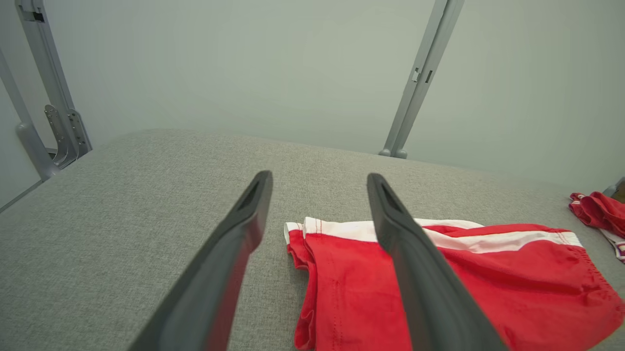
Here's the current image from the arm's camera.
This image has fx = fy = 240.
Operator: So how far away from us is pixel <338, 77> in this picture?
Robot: 23.8 inches.
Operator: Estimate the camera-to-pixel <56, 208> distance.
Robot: 8.6 inches.
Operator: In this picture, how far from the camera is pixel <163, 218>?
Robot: 9.0 inches.
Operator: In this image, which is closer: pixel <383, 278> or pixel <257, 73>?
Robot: Pixel <383, 278>.
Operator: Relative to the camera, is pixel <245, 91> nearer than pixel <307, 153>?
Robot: No.
